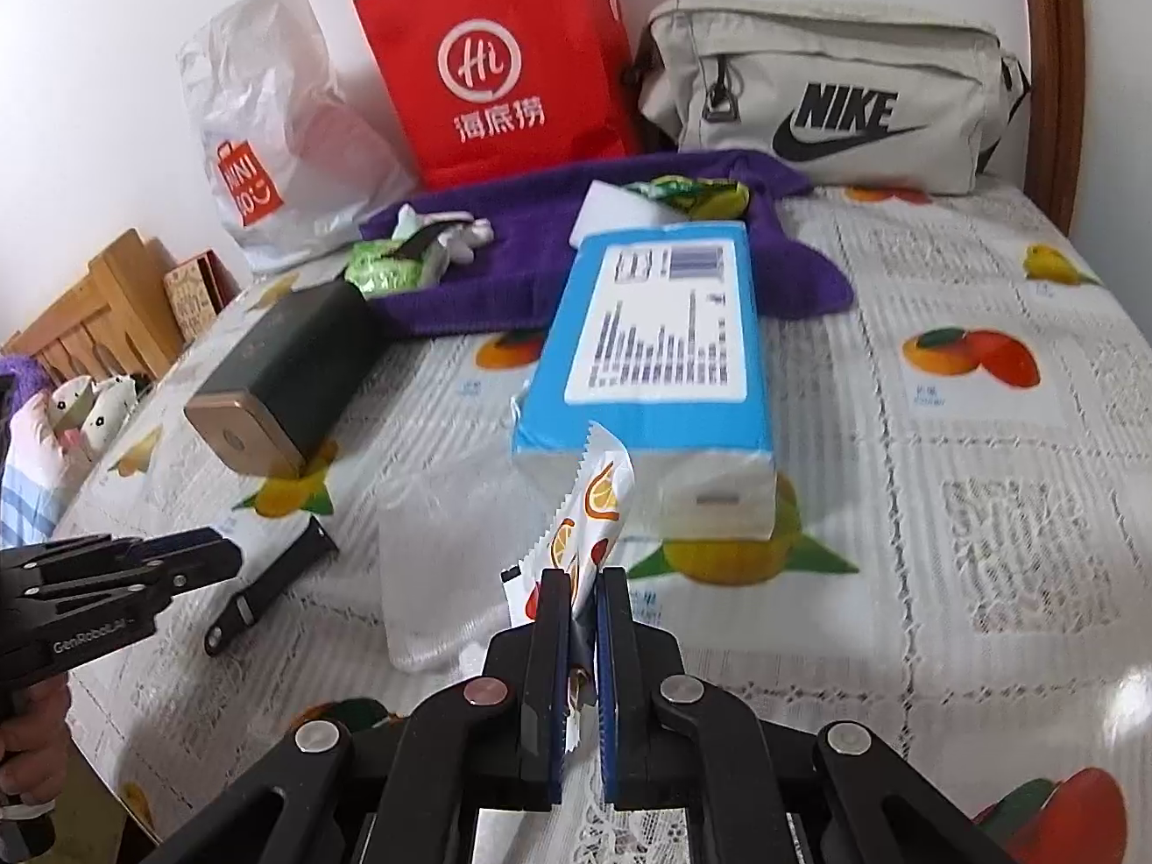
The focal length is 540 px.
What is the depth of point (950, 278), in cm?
28.5
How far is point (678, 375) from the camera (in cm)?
18.7
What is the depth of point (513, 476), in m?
0.250
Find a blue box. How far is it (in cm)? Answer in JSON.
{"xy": [651, 350], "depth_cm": 19.9}
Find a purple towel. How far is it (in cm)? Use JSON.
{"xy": [515, 283], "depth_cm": 31.1}
